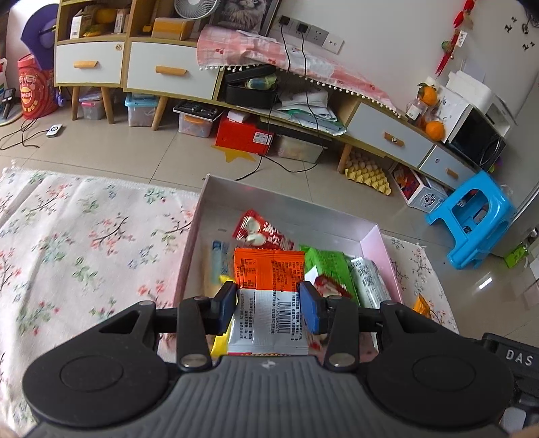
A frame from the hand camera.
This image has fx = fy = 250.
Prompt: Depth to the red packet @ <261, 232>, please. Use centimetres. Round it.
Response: Depth: 28 centimetres.

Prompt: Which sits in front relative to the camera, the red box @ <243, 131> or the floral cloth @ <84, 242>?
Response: The floral cloth is nearer the lens.

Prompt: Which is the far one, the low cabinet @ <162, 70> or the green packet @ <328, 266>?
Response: Looks like the low cabinet.

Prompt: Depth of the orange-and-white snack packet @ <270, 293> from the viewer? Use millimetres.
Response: Roughly 134 millimetres from the viewpoint.

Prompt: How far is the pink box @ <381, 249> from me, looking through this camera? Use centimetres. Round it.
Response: Somewhere near 32 centimetres.

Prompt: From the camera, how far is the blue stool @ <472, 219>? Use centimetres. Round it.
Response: 118 centimetres.

